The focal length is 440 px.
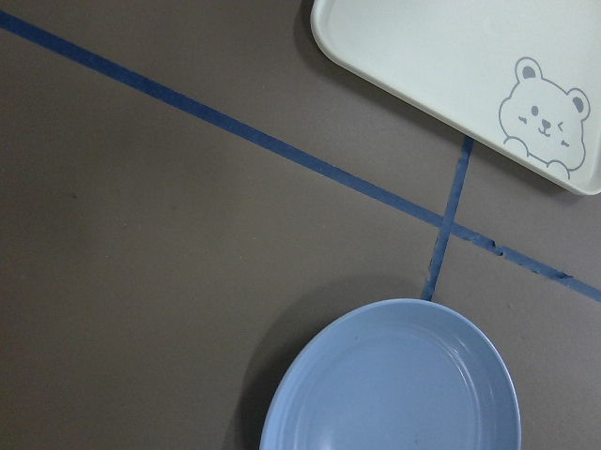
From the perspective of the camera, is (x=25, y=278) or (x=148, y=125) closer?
(x=25, y=278)

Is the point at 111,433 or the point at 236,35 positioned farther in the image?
the point at 236,35

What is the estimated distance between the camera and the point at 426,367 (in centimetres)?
32.5

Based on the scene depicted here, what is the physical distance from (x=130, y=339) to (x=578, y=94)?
435mm

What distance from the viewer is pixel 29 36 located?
0.261 m

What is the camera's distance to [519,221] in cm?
37.3

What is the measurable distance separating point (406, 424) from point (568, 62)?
13.99 inches

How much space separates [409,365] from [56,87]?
11.81 inches

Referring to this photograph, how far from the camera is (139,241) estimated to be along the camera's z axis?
0.892 ft

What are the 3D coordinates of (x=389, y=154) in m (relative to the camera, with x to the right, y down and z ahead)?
(0.068, -0.057, 0.336)

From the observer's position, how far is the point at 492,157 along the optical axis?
0.369 meters

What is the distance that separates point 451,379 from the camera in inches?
13.04

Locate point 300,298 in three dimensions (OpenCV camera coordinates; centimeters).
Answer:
(-0.1, 4.9, 30.3)

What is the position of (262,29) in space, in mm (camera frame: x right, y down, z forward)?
(-27, -141, 311)

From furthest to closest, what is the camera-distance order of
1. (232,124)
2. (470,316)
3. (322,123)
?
(470,316)
(322,123)
(232,124)

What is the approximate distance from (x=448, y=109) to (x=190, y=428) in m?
0.301

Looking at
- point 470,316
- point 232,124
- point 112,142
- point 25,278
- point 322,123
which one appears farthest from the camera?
point 470,316

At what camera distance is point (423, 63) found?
34.9 cm

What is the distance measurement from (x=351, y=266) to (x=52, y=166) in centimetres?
20.5

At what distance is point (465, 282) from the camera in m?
0.350

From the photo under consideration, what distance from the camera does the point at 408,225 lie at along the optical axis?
33.7cm

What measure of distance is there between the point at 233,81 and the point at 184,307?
0.511 feet

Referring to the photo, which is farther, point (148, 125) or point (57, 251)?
point (148, 125)
